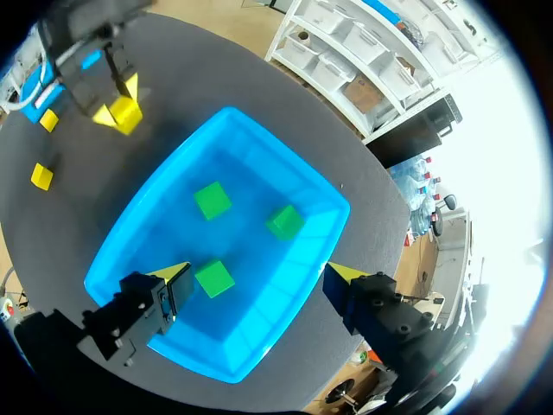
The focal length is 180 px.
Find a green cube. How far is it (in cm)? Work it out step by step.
Pixel: (212, 199)
Edges: (199, 208), (225, 193)
Apparent span = sqrt((225 - 199)^2 + (208 - 193)^2) = 30 px
True span ≈ 2.9 cm
Distance from the camera = focal length * true span / apparent span = 180 * 2.9 / 30 = 17.4 cm
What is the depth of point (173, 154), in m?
0.134
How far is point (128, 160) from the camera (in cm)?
18.2
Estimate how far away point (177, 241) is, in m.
0.181
